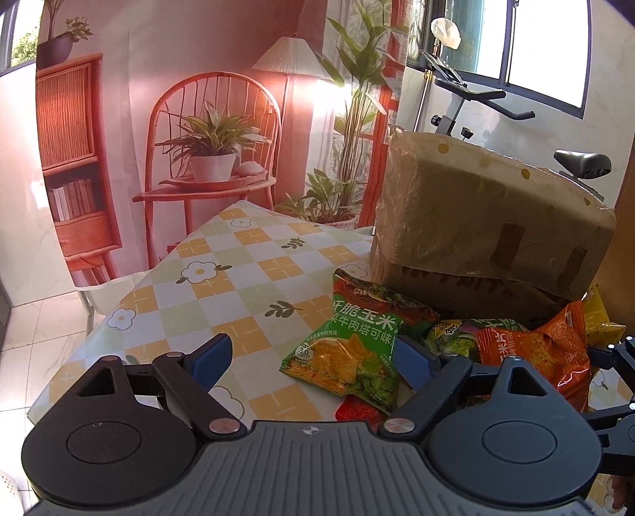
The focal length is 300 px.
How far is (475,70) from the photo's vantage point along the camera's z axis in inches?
47.53

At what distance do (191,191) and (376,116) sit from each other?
0.71 metres

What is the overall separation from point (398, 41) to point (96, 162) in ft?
3.55

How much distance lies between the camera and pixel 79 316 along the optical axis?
0.87m

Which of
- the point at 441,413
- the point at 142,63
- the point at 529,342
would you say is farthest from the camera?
the point at 142,63

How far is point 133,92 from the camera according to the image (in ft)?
1.84

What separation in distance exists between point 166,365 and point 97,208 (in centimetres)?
82.7

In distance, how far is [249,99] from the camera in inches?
29.06

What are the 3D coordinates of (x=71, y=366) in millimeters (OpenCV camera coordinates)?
(-277, 113, 244)

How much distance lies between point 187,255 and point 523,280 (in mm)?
476

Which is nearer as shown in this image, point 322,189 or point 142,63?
point 142,63

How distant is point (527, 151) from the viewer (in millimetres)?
1017

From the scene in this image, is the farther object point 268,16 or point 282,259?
point 268,16

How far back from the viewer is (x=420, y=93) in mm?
1388

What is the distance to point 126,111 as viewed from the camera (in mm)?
579

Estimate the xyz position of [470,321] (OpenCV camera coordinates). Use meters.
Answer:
(0.156, 0.052, 0.259)

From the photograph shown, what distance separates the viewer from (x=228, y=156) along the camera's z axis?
809mm

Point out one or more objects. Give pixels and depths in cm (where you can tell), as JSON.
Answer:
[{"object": "table", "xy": [238, 274], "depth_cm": 42.5}, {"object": "small red packet", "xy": [359, 411], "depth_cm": 25.6}, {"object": "orange chip bag", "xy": [536, 353], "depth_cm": 18.0}, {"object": "tape-wrapped cardboard box", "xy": [488, 222], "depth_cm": 25.3}, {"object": "yellow bag", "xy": [597, 318]}, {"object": "green chip bag", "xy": [351, 341], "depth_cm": 26.5}]
